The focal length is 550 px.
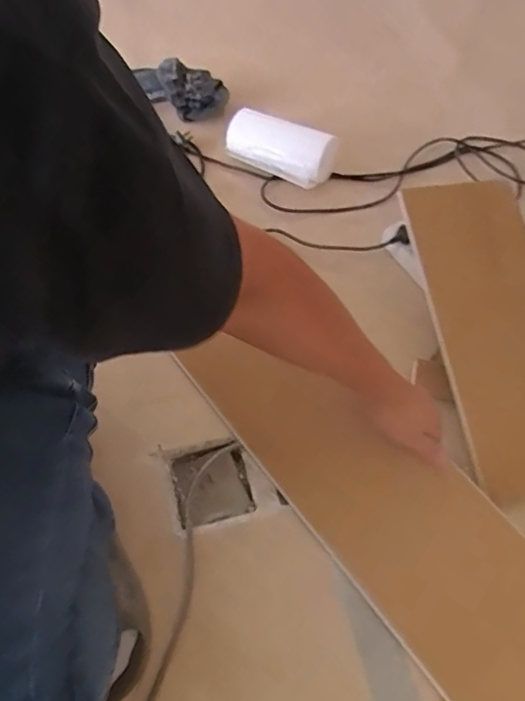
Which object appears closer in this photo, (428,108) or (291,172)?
(291,172)

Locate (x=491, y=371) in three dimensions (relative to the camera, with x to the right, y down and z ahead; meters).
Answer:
(0.349, 0.031, 0.845)

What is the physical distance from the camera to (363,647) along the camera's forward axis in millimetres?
618

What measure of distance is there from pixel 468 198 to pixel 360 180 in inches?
8.16

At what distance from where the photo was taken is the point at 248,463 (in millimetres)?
734

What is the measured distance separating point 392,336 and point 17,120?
747mm

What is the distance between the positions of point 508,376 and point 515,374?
0.43 inches

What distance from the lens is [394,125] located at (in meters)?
1.36

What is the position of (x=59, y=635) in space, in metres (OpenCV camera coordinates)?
(-0.110, 0.154, 0.296)

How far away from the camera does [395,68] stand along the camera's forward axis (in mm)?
1353

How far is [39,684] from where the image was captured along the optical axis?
0.873 feet

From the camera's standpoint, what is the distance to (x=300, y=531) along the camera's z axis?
0.69m

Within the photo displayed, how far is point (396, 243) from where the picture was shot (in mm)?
883

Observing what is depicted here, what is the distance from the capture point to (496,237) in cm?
85.6

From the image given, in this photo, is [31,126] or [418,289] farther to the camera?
[418,289]

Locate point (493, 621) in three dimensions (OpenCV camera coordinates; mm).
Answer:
(270, 317, 649)

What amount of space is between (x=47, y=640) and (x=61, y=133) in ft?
0.82

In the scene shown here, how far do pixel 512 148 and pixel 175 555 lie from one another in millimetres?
972

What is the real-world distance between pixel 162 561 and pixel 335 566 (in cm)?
21.2

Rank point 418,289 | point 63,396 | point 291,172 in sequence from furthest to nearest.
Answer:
point 291,172
point 418,289
point 63,396

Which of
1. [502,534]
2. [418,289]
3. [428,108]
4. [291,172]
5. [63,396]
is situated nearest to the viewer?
[63,396]

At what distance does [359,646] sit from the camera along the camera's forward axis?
0.62m

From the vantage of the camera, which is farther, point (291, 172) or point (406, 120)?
point (406, 120)
